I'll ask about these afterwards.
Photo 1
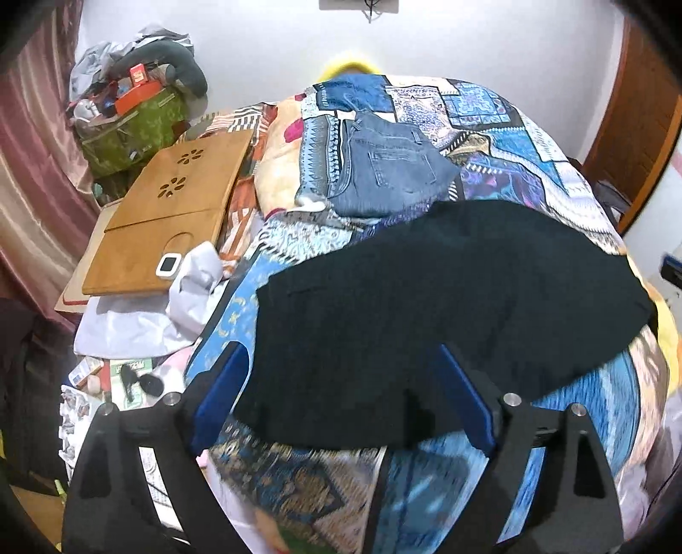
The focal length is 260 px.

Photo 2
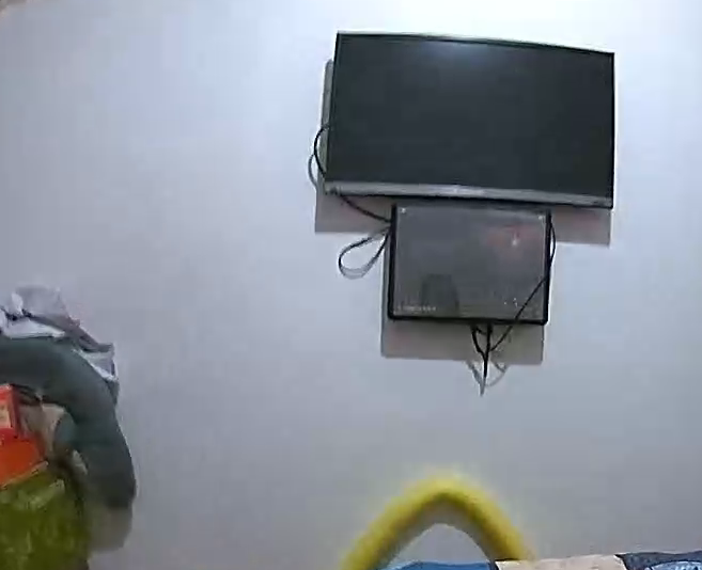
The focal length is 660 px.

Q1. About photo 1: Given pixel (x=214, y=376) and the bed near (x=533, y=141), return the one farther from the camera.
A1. bed near (x=533, y=141)

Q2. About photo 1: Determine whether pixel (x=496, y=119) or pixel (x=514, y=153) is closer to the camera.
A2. pixel (x=514, y=153)

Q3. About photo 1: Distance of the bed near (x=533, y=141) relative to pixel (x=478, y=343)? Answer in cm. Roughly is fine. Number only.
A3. 69

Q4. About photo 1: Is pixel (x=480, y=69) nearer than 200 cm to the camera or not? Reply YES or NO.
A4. YES

